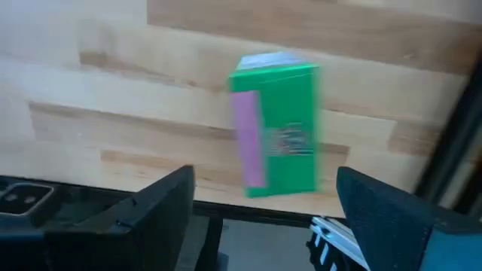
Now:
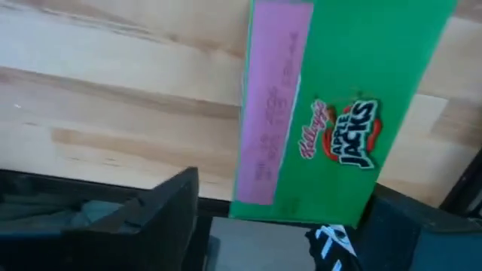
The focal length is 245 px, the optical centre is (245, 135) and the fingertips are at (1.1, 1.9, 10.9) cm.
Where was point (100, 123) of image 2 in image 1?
[138, 146]
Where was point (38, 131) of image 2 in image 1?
[92, 153]
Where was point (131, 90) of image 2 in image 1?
[162, 121]
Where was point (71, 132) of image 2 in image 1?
[116, 153]
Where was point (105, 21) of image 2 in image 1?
[145, 75]
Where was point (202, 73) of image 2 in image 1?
[212, 107]
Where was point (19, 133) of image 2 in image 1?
[78, 155]
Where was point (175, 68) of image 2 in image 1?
[193, 104]
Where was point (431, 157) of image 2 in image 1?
[392, 166]
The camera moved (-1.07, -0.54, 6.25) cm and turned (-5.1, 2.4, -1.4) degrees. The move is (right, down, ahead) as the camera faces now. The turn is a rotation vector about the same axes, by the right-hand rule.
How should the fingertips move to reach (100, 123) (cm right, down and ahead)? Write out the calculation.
In image 1: (138, 146)
Lens distortion: small
Corrected for the turn = (138, 146) rotated by (5.1, -2.4, 1.4) degrees = (126, 121)
Disparity in x = 126 - 100 = 26 px
Pixels from centre = 126 - 245 = -119 px
Depth = (focal length × move right - pixels from centre × move ahead) / disparity = (245 × (-1.07) - (-119) × 6.25) / 26 = (-262.15 - (-743.75)) / 26 = 481.6 / 26 = 18.5 cm
Right of the camera ≈ -11.1 cm
Down from the camera ≈ -0.9 cm
From the fingertips = (right, down, depth) - fingertips = (-11.1, -0.9, 18.5) - (1.1, 1.9, 10.9) = (-12.2, -2.8, 7.6) cm
If I closed now, would that point be between the fingertips? no
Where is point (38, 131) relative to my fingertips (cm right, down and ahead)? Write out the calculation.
In image 1: (92, 153)
Lens distortion: small
Corrected for the turn = (92, 153) rotated by (5.1, -2.4, 1.4) degrees = (78, 127)
Disparity in x = 78 - 38 = 40 px
Pixels from centre = 78 - 245 = -167 px
Depth = (focal length × move right - pixels from centre × move ahead) / disparity = (245 × (-1.07) - (-167) × 6.25) / 40 = (-262.15 - (-1043.75)) / 40 = 781.6 / 40 = 19.5 cm
Right of the camera ≈ -16.7 cm
Down from the camera ≈ -0.3 cm
From the fingertips = (right, down, depth) - fingertips = (-16.7, -0.3, 19.5) - (1.1, 1.9, 10.9) = (-17.8, -2.2, 8.6) cm
If I closed now, would that point be between the fingertips? no
